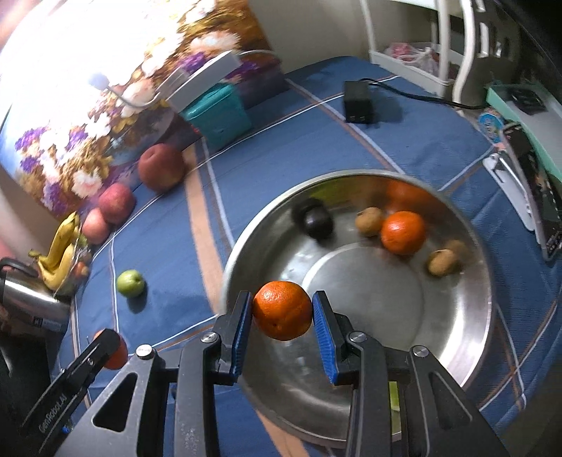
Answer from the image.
(1) How much extra distance from the camera does the surface at (x=248, y=195) have compared with the surface at (x=123, y=357) in millimeters? Use a full sentence.
Solution: The extra depth of the surface at (x=248, y=195) over the surface at (x=123, y=357) is 136 mm.
(2) How much extra distance from the camera does the surface at (x=404, y=76) have compared with the surface at (x=227, y=214) in millimeters? Use a full sentence.
Solution: The extra depth of the surface at (x=404, y=76) over the surface at (x=227, y=214) is 48 mm.
(3) How much extra distance from the camera does the surface at (x=273, y=111) have compared with the surface at (x=249, y=400) in millimeters? Use a full sentence.
Solution: The extra depth of the surface at (x=273, y=111) over the surface at (x=249, y=400) is 171 mm.
